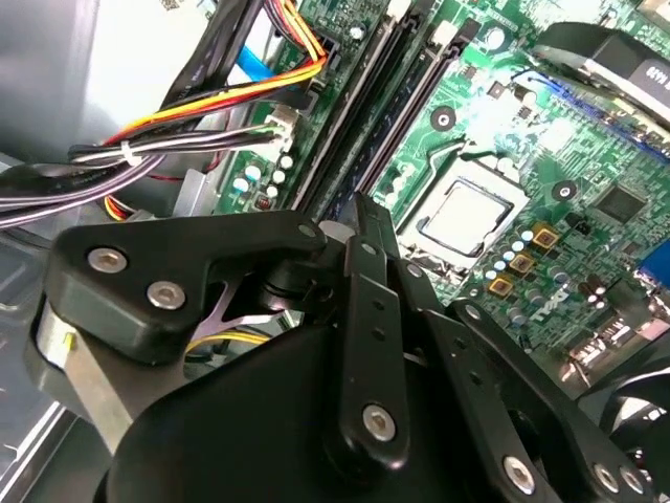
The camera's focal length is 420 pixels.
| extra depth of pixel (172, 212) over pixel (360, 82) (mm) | 67 |
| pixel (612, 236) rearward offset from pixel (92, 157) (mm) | 71 |
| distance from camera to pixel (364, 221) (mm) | 146 |
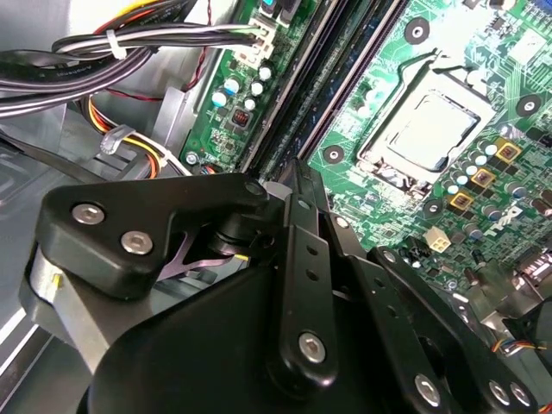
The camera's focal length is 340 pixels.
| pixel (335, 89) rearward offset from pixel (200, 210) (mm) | 77 |
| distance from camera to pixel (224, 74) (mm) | 180 |
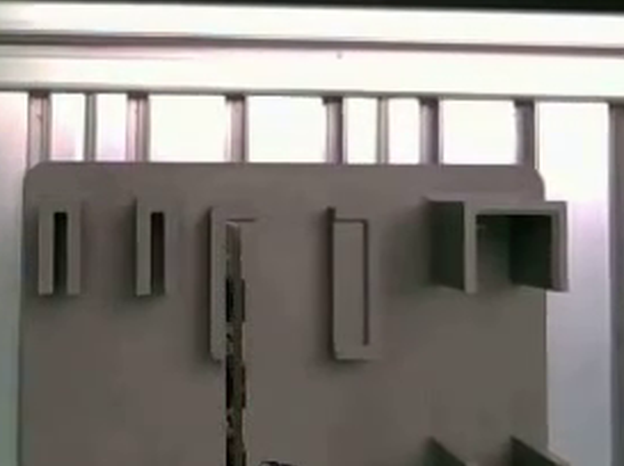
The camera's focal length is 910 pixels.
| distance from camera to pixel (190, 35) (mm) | 357 |
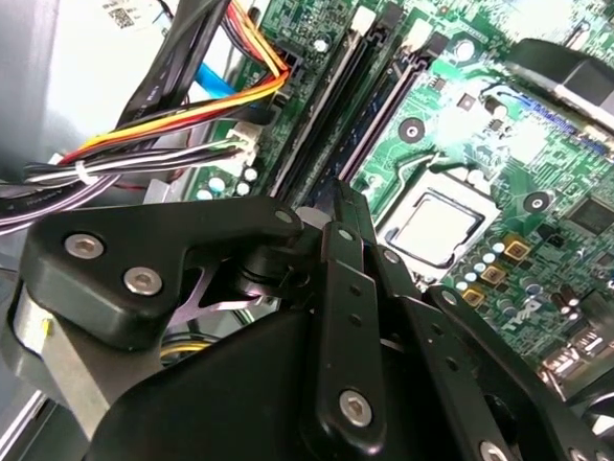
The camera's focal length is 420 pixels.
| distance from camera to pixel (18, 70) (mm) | 206 |
